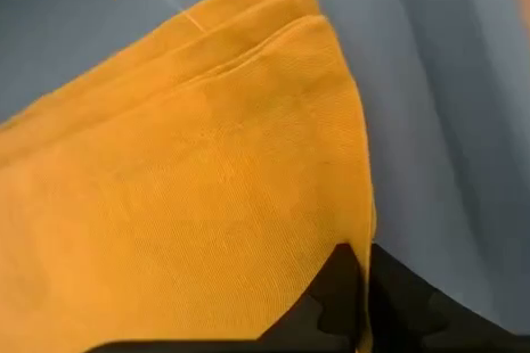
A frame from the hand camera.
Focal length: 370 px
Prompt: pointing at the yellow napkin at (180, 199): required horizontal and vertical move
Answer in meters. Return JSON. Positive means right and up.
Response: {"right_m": -0.05, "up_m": 0.01}

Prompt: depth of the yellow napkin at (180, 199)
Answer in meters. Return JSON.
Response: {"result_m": 0.11}

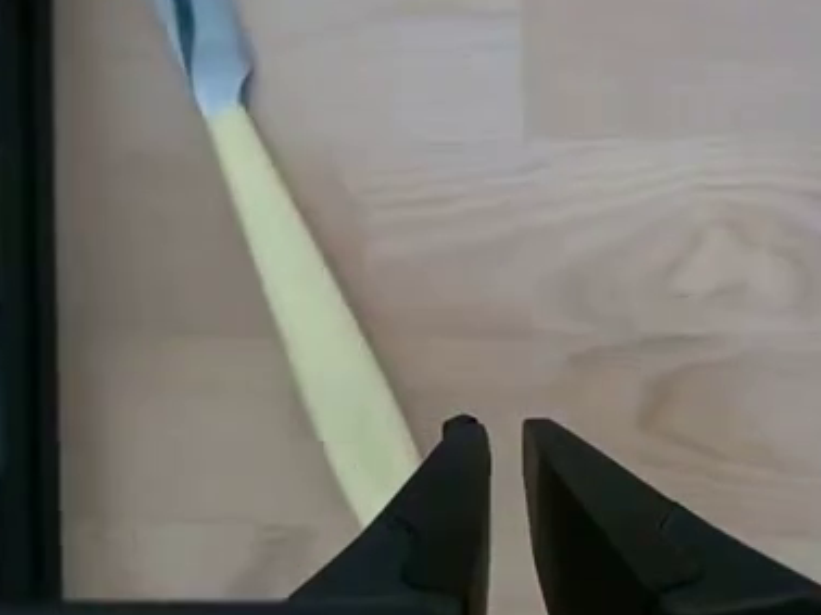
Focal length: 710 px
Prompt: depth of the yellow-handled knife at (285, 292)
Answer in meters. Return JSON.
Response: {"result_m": 0.18}

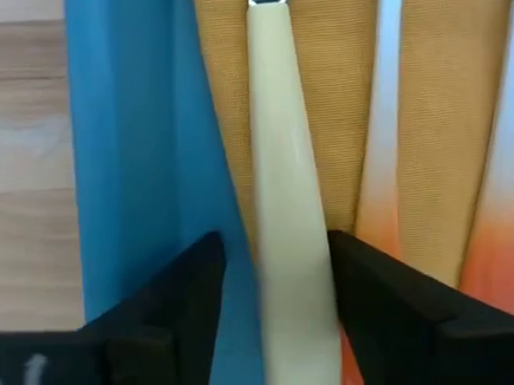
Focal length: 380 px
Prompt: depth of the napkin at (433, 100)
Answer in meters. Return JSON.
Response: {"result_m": 0.09}

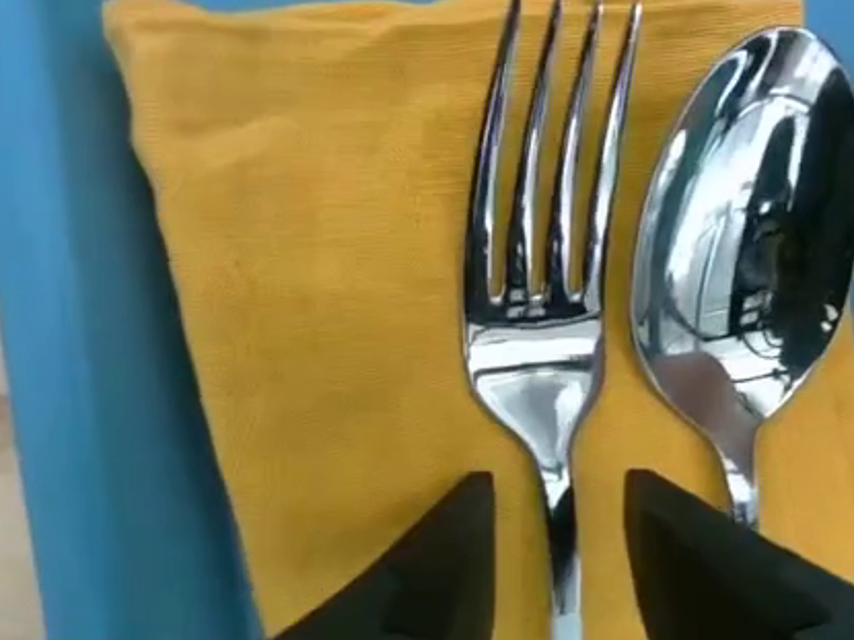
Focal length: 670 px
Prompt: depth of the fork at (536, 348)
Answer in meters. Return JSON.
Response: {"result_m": 0.11}

